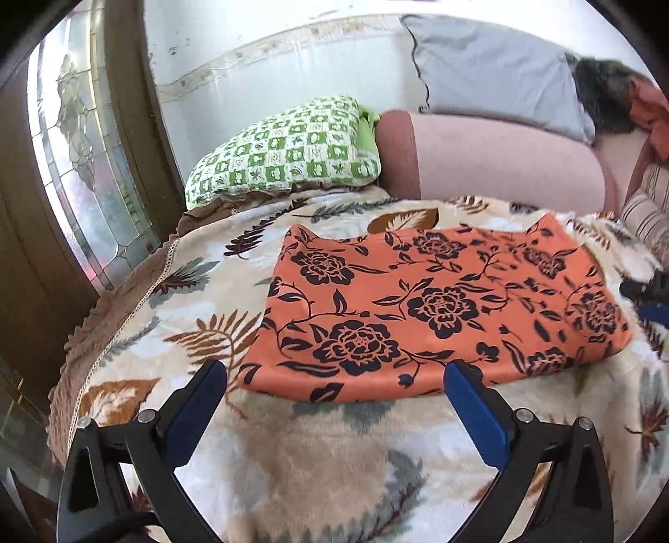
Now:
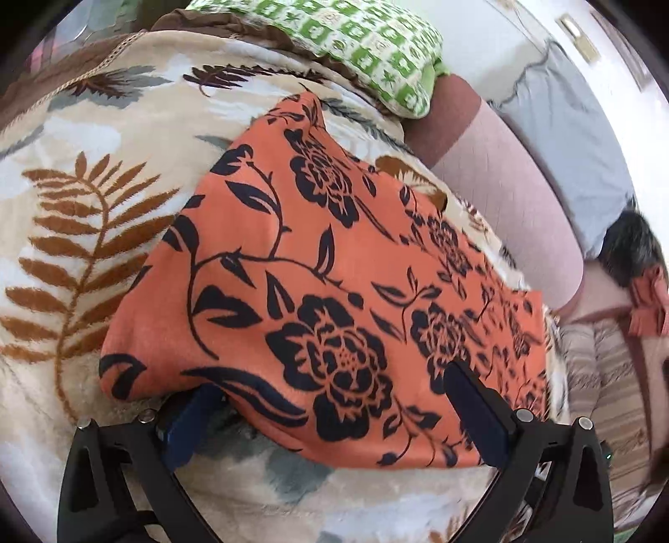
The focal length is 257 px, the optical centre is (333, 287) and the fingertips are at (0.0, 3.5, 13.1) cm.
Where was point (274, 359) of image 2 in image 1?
[314, 359]
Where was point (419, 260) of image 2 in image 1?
[408, 271]
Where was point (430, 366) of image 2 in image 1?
[432, 324]
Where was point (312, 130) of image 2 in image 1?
[308, 245]
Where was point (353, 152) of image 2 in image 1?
[347, 236]
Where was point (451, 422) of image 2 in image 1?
[466, 349]
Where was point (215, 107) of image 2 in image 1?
[255, 263]
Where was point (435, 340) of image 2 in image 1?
[433, 308]
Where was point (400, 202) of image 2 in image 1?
[387, 245]
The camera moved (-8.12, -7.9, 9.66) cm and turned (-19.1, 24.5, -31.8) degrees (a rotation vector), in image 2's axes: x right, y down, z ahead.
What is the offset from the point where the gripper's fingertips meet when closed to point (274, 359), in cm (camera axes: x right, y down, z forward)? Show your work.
Same point in image 1: (314, 359)
Lens distortion: small
Without the rotation = (314, 359) rotated by (19.1, -24.5, 31.8) degrees = (183, 222)
Parallax in y = 222 - 359 = -137 px
Pixels from centre = 222 - 287 = -65 px
Depth = (focal length * move down - pixels from centre * move ahead) / parallax = (257 * (-7.9) - (-65) * 9.66) / (-137) = (-2030.3 - (-627.9)) / (-137) = -1402.4 / (-137) = 10.2 cm
Right of the camera ≈ -2.5 cm
Down from the camera ≈ 3.0 cm
From the fingertips = (right, down, depth) - fingertips = (-2.5, 3.0, 10.2) - (0.0, 3.5, 13.1) = (-2.5, -0.5, -2.9) cm
Between the fingers? maybe
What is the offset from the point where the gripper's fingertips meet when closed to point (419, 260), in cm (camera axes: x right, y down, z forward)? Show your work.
Same point in image 1: (408, 271)
Lens distortion: small
Without the rotation = (408, 271) rotated by (19.1, -24.5, 31.8) degrees = (323, 199)
Parallax in x = 323 - 419 = -96 px
Pixels from centre = 323 - 333 = -10 px
Depth = (focal length * move right - pixels from centre * move ahead) / parallax = (257 * (-8.12) - (-10) * 9.66) / (-96) = (-2086.84 - (-96.6)) / (-96) = -1990.24 / (-96) = 20.7 cm
Right of the camera ≈ 7.2 cm
Down from the camera ≈ -2.3 cm
From the fingertips = (right, down, depth) - fingertips = (7.2, -2.3, 20.7) - (0.0, 3.5, 13.1) = (7.2, -5.8, 7.6) cm
Between the fingers? no
